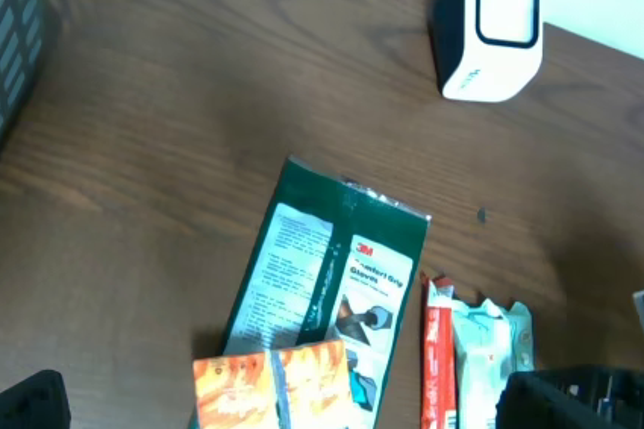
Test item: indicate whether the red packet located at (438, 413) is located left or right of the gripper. Right.
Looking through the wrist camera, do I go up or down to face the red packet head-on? Down.
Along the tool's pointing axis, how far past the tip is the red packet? 22.0 centimeters.
